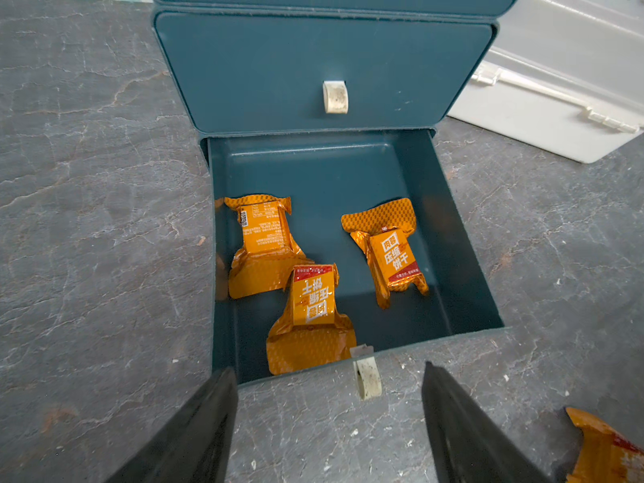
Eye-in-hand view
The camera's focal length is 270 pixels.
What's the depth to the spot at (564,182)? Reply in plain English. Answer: Looking through the camera, the spot at (564,182) is about 31.8 centimeters away.
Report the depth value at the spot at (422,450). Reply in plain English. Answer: Along the camera's viewing axis, the spot at (422,450) is 19.7 centimeters out.
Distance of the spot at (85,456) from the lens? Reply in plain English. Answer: The distance between the lens and the spot at (85,456) is 17.6 centimeters.
